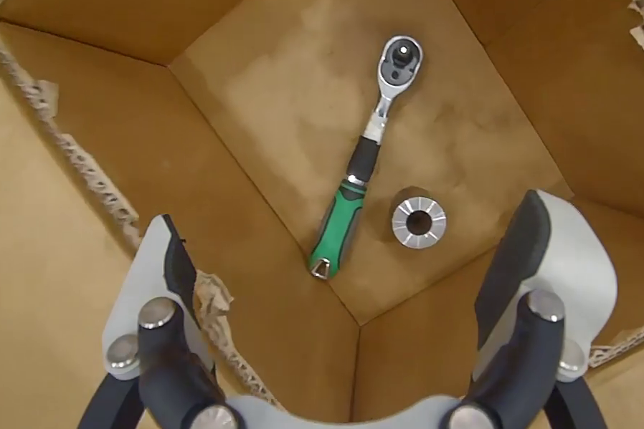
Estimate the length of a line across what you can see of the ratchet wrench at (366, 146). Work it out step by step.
Physical span ≈ 20.6 cm
Opposite edges: (314, 277), (410, 37)
Span in the image = sqrt((410 - 314)^2 + (277 - 37)^2) = 258 px
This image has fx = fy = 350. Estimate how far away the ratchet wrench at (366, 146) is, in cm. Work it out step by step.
Distance from the camera = focal length * physical span / span in the image = 350 * 20.6 / 258 = 27.9 cm
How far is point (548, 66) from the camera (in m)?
0.199
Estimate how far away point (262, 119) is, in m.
0.288
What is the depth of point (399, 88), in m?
0.265
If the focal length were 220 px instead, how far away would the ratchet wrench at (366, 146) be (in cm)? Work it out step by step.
Distance from the camera = focal length * physical span / span in the image = 220 * 20.6 / 258 = 17.6 cm
